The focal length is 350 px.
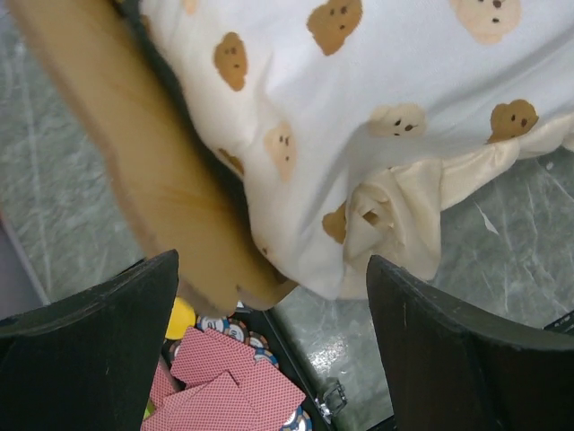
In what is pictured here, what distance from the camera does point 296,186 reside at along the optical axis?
8.64 inches

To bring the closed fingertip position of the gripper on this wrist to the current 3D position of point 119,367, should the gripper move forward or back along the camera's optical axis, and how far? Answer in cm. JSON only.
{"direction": "back", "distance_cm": 5.3}

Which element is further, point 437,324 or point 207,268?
point 207,268

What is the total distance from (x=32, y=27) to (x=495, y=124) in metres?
0.261

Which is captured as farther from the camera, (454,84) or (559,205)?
(559,205)

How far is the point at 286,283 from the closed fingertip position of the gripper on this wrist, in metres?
0.169

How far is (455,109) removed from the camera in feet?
0.633

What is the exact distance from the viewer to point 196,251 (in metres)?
0.189

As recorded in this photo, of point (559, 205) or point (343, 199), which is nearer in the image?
point (343, 199)

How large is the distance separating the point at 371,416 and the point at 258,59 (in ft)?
1.224

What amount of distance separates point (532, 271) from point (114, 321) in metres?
0.408

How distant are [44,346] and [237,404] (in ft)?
1.181

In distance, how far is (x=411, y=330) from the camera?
9.5 centimetres

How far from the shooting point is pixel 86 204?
0.457m

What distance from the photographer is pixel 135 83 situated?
27.2 centimetres

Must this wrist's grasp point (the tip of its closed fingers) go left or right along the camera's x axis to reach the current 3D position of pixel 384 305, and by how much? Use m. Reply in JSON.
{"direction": "right", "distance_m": 0.040}

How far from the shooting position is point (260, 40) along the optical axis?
0.225 metres

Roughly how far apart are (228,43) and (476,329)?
235mm

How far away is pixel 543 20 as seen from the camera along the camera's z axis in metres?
0.185

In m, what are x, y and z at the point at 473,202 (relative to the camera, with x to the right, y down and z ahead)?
(0.203, -0.017, 0.378)

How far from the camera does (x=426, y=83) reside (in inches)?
7.37

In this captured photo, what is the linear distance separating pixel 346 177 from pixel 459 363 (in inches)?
6.18

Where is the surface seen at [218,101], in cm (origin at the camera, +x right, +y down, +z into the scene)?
(-5.0, -8.6, 26.0)

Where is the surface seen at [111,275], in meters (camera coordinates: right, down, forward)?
(-0.222, 0.073, 0.445)

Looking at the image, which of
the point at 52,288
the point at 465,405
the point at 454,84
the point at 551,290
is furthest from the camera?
the point at 52,288

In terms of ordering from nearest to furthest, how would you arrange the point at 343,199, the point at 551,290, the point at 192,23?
the point at 343,199 < the point at 192,23 < the point at 551,290

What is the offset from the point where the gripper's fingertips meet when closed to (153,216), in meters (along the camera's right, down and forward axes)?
(-0.057, -0.018, 0.019)
